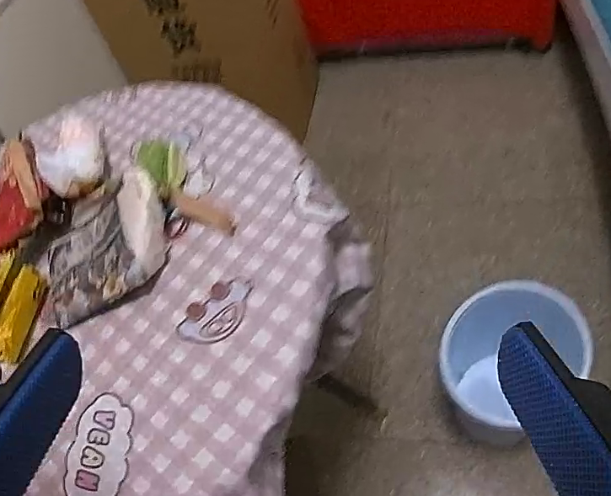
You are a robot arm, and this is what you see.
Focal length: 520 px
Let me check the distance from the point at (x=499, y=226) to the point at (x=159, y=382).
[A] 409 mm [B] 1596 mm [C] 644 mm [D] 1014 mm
[D]
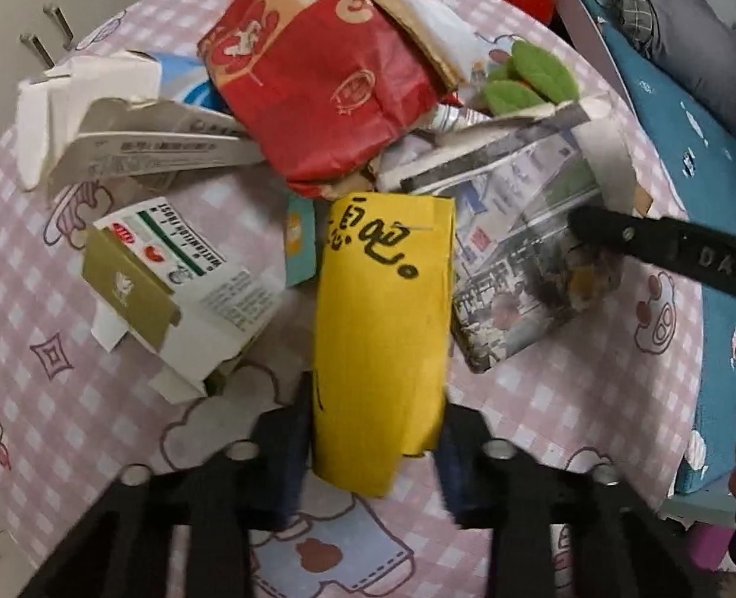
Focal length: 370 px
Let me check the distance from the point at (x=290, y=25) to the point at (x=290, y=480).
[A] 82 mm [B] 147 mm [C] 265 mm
[B]
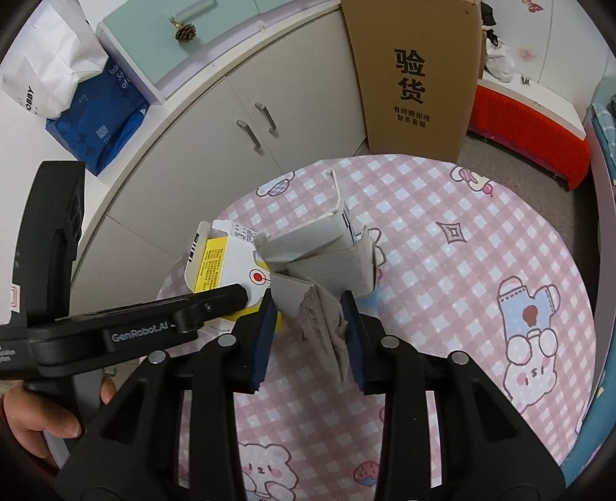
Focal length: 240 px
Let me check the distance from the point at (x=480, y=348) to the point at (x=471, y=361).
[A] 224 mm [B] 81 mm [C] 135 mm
[C]
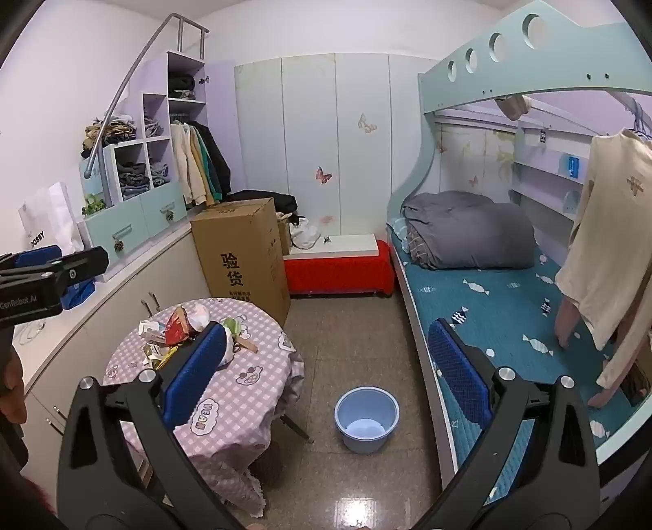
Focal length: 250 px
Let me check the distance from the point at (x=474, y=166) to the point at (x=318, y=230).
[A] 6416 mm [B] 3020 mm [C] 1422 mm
[C]
